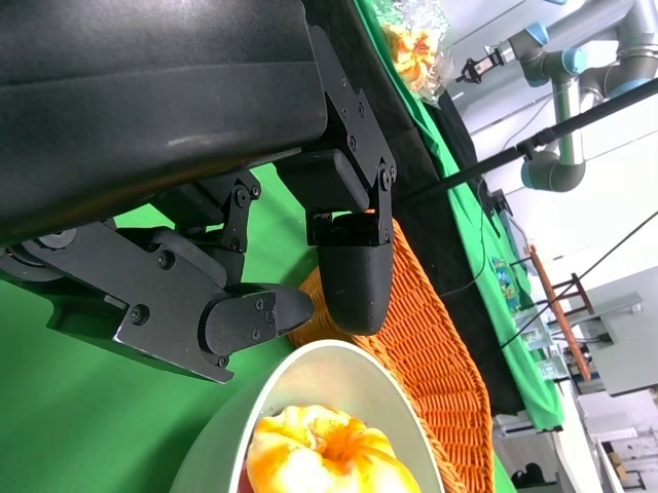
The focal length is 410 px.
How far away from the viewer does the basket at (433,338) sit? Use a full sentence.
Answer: The camera is separated from the basket at (433,338) by 0.466 meters.
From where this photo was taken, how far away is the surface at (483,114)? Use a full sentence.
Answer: From the look of it, the surface at (483,114) is 1.637 meters from the camera.
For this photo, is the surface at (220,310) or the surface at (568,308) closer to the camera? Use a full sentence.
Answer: Checking the surface at (220,310) against the surface at (568,308), the one with less depth is the surface at (220,310).
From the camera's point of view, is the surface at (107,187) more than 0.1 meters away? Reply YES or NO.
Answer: NO
